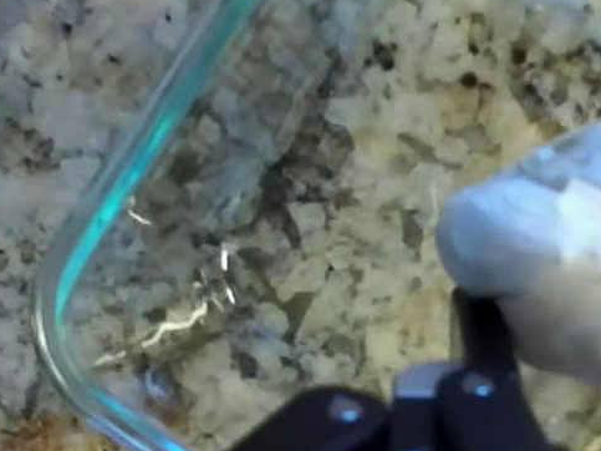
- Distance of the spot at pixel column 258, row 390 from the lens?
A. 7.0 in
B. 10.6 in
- B. 10.6 in
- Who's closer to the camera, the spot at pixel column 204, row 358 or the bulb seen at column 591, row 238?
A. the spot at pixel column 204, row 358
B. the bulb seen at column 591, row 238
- B. the bulb seen at column 591, row 238
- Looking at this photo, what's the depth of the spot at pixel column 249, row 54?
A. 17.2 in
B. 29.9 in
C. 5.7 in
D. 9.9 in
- D. 9.9 in
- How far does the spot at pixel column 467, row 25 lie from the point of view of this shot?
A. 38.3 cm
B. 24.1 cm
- B. 24.1 cm
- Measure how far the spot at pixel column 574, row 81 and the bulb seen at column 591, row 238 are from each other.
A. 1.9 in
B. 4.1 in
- B. 4.1 in
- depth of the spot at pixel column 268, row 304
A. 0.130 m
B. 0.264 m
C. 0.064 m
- B. 0.264 m
